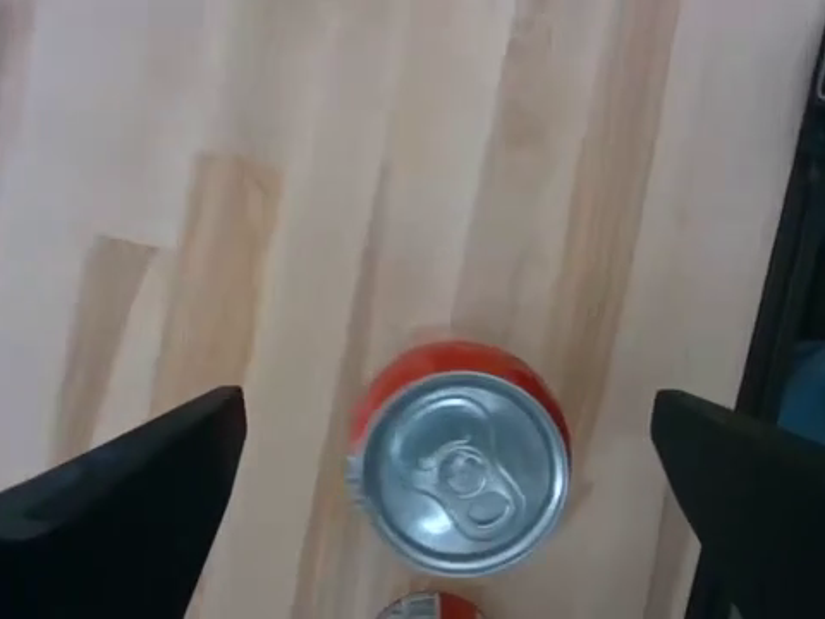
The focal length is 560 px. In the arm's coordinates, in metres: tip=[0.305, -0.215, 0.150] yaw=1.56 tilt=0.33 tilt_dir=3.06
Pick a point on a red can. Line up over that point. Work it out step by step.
Red can: at (459, 468)
Where the gripper would land: (436, 386)
Gap right in the picture ≈ 0.005 m
Gap up in the picture ≈ -0.021 m
Picture right, in the arm's axes = (cos(yaw), sin(yaw)) = (cos(1.56), sin(1.56)) = (0.011, 1.000)
Picture up, in the arm's axes = (-sin(yaw), cos(yaw)) = (-1.000, 0.011)
Move = gap right × picture right + gap up × picture up = 0.005 × (0.011, 1.000) + (-0.021) × (-1.000, 0.011) = (0.021, 0.005) m
Target = tip + move = (0.305, -0.215) + (0.021, 0.005) = (0.326, -0.210) m
Length of the move = √(0.021² + 0.005²) = 0.022 m
Lined up before moving (within 0.02 m)? 0.022 ≥ 0.02, so no
